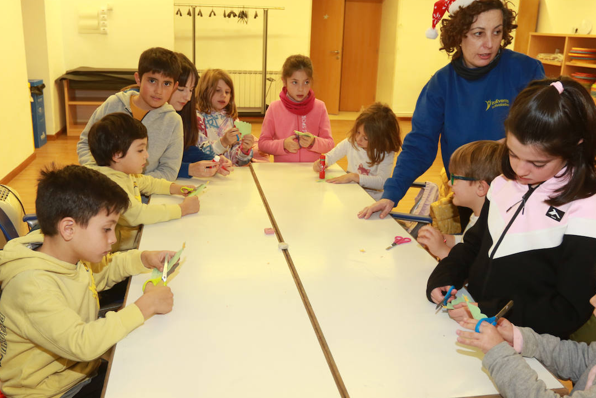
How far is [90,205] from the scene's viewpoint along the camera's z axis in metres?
1.37

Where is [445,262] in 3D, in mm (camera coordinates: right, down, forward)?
(428, 184, 1588)

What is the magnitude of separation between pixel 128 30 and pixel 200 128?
199 inches

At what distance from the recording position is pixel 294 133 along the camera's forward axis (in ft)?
11.1

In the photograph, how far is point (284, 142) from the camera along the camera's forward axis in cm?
331

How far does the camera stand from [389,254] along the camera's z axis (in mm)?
1839

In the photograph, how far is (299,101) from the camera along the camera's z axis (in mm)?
3366

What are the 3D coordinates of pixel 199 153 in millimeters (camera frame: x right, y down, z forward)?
(-524, -240, 2910)

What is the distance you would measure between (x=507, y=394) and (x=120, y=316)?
0.86m

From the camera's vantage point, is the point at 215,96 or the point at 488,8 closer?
the point at 488,8

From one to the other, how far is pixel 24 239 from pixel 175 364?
53cm

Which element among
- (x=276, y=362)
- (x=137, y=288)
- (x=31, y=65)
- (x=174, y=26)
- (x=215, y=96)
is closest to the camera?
(x=276, y=362)

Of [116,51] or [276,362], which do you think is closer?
[276,362]

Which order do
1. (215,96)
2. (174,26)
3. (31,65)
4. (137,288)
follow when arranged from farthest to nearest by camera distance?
1. (174,26)
2. (31,65)
3. (215,96)
4. (137,288)

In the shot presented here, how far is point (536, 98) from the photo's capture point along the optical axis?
128cm

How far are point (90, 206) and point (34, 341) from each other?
34cm

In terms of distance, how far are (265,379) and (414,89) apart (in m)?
9.19

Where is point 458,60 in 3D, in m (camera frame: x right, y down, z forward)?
(0.66, -0.57, 2.26)

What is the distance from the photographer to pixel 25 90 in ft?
18.6

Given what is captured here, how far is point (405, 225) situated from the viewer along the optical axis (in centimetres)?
271

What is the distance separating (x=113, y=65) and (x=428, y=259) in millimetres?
6904

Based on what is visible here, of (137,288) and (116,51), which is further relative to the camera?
(116,51)

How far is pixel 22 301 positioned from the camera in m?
1.27
